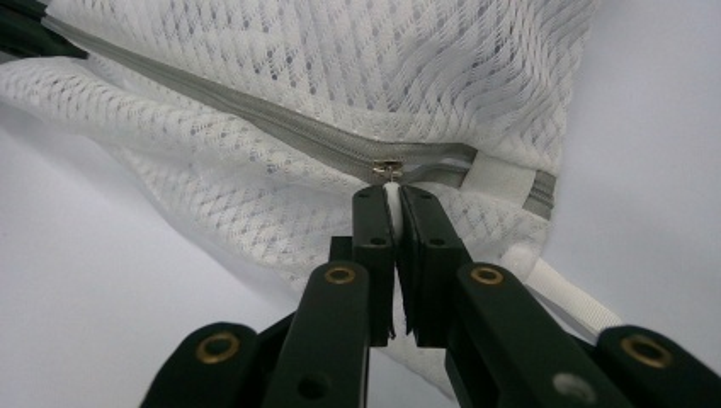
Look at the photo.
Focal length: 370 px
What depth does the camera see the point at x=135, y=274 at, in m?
From where the picture was taken, the point at x=135, y=274 is about 0.167 m away.
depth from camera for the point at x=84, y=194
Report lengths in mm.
The point at x=84, y=194 appears at a camera distance of 184 mm.
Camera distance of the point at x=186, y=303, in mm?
Along the camera's viewing axis, the point at x=186, y=303 is 159 mm out.
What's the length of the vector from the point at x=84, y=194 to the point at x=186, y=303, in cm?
A string stretched from the point at x=84, y=194 to the point at x=186, y=303 would measure 8.3 cm.
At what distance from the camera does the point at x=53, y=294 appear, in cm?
From where the picture was taken, the point at x=53, y=294 is about 16.7 cm away.
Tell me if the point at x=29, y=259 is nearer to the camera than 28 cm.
yes
